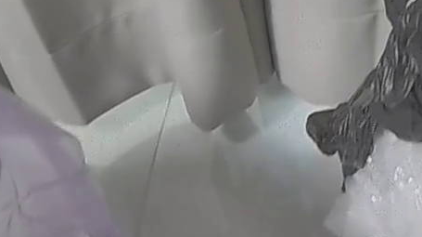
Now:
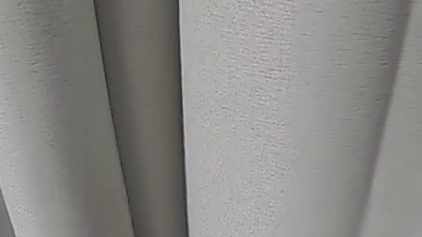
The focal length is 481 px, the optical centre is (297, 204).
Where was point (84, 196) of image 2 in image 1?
out of view
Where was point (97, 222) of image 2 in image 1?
out of view
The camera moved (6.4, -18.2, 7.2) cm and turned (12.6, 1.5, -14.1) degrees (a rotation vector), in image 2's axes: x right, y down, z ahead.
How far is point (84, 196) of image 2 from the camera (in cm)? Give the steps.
Match in image 1: out of view, so can't triangulate
Estimated depth: about 19.6 cm
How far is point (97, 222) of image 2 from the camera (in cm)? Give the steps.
Match in image 1: out of view, so can't triangulate
Estimated depth: about 20.6 cm
